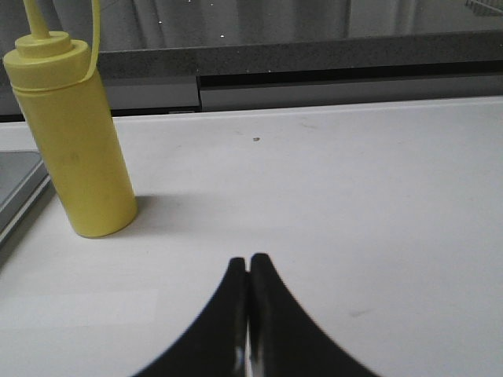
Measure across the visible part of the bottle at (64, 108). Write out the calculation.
Physical size ≈ 17.3 cm
Edges: (50, 32), (89, 236)
Size in pixels = sqrt((89 - 50)^2 + (236 - 32)^2) = 208 px
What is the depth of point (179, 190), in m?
0.414
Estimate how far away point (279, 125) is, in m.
0.527
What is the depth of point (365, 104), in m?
0.563
